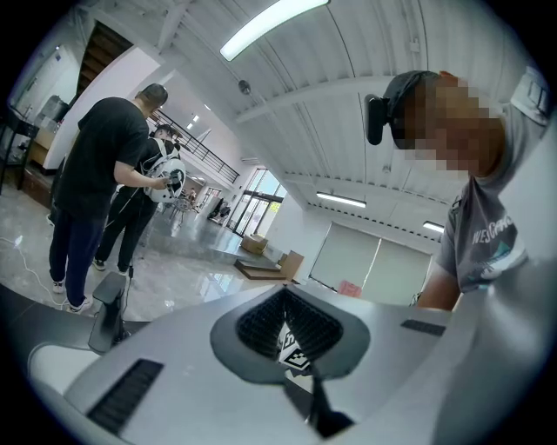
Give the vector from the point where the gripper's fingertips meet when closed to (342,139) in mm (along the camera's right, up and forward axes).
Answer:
(933, 1297, 1578)

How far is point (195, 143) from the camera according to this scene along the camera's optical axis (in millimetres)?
5947

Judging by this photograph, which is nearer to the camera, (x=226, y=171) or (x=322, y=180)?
(x=322, y=180)

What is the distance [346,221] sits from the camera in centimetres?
415.4

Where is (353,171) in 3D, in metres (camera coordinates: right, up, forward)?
(1.400, 0.953, 2.224)

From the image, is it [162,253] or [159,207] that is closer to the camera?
[159,207]

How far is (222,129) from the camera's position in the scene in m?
6.548

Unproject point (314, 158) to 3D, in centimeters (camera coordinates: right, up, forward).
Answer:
(69.1, 126.6, 244.2)

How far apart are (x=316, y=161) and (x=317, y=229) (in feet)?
8.717

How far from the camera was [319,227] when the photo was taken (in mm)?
4568

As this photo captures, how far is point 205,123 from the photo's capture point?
236.12 inches

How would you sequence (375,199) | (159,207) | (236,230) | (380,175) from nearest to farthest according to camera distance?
(159,207) → (380,175) → (375,199) → (236,230)

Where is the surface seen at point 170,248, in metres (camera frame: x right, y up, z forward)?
(-1.988, -0.483, 1.946)

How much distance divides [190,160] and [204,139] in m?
1.490

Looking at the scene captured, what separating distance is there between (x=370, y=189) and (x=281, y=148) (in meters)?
2.016

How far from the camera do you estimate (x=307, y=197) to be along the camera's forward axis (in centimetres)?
460.1

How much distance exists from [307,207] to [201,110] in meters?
7.544

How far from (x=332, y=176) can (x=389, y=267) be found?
3.261 m

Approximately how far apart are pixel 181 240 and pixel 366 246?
4908 mm

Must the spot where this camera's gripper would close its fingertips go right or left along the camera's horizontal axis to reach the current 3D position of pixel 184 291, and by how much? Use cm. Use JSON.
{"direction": "left", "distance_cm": 123.4}

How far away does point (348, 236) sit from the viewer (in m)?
4.095

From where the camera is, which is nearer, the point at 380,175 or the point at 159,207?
the point at 159,207

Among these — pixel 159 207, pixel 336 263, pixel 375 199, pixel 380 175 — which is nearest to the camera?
pixel 159 207

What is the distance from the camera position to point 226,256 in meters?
2.962

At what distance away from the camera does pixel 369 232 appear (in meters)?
3.679

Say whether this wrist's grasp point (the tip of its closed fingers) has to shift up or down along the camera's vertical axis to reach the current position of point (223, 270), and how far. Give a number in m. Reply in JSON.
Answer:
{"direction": "down", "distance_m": 1.011}

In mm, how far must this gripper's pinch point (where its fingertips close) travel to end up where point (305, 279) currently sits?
4625
